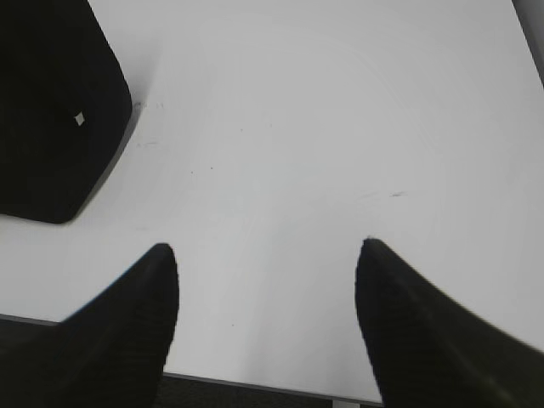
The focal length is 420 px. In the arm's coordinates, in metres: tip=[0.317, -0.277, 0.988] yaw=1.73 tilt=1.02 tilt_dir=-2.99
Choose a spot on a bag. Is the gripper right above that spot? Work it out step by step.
Bag: at (51, 111)
Spot straight below the gripper: (265, 396)
Gap right in the image ~ -0.174 m
Gap up in the image ~ 0.204 m
Image right, in the arm's axes = (cos(yaw), sin(yaw)) = (cos(1.73), sin(1.73)) = (-0.159, 0.987)
Image up, in the arm's axes = (-sin(yaw), cos(yaw)) = (-0.987, -0.159)
Move = gap right * image right + gap up * image up = -0.174 * (-0.159, 0.987) + 0.204 * (-0.987, -0.159) = (-0.174, -0.204) m
Target = tip + move = (0.317, -0.277) + (-0.174, -0.204) = (0.143, -0.481) m
Distance to move = sqrt((-0.174)**2 + (-0.204)**2) = 0.268 m
Lined up (within 0.02 m)? 0.268 >= 0.02, so no
